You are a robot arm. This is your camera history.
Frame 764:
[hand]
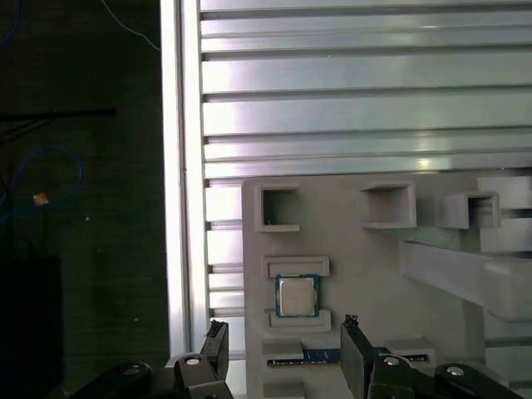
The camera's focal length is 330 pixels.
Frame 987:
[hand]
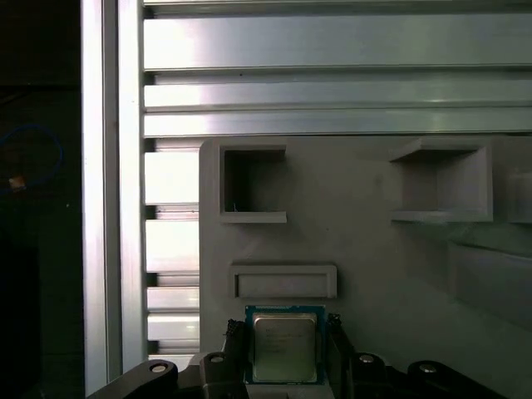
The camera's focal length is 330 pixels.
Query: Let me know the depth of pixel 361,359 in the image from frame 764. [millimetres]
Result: 112 millimeters
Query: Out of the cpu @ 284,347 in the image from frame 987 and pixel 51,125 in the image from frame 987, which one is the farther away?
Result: pixel 51,125 in the image from frame 987
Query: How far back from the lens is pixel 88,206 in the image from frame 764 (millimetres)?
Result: 1150 millimeters
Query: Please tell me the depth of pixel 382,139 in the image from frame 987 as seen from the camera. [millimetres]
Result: 188 millimeters
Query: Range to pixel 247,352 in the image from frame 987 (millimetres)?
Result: 143 millimeters
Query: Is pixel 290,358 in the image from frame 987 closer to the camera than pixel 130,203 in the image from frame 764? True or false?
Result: true
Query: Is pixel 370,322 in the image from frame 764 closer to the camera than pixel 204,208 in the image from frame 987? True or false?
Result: false
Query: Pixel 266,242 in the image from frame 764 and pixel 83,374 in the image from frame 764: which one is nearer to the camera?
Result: pixel 266,242 in the image from frame 764
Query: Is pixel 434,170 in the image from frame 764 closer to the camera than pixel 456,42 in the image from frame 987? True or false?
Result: false
